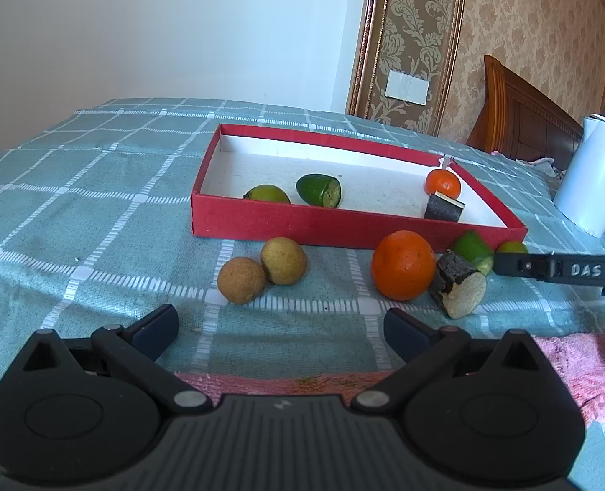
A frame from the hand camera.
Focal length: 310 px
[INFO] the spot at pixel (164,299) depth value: 15.8 cm
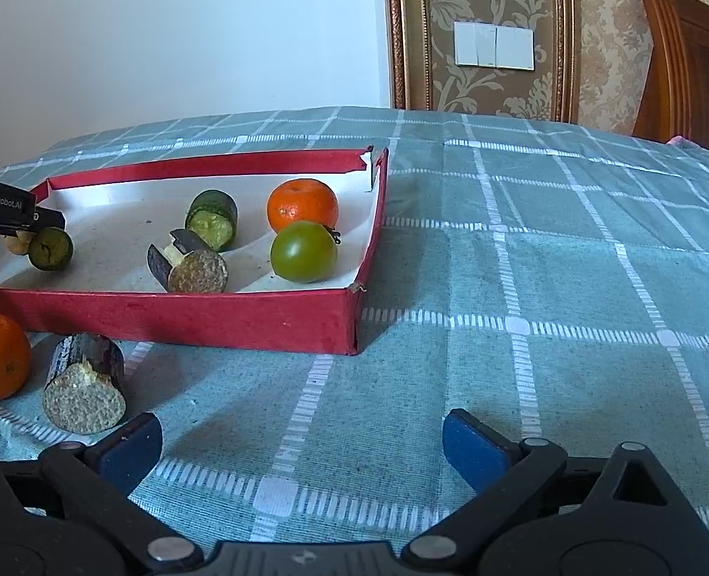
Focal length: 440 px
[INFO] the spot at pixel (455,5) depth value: 70.6 cm
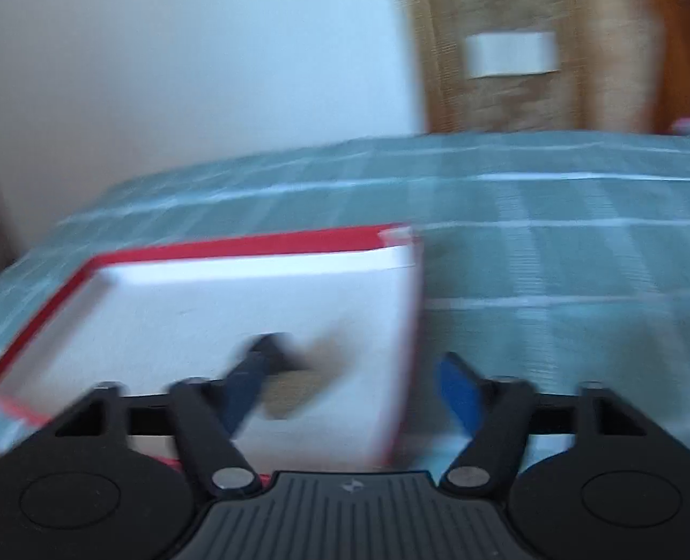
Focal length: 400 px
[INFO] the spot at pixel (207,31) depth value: 69.0 cm
